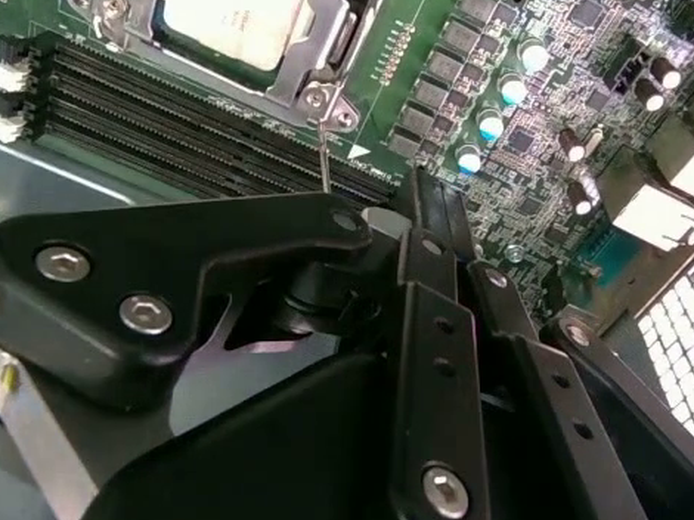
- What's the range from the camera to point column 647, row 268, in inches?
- Its depth is about 7.8 inches.
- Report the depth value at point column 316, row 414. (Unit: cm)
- That's 7.8 centimetres.
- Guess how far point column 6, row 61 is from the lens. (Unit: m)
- Looks like 0.192 metres.
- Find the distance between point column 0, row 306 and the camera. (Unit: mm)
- Roughly 72 millimetres from the viewpoint.
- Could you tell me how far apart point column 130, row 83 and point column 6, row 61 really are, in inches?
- Around 1.5 inches.
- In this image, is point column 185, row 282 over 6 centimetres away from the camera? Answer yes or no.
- yes
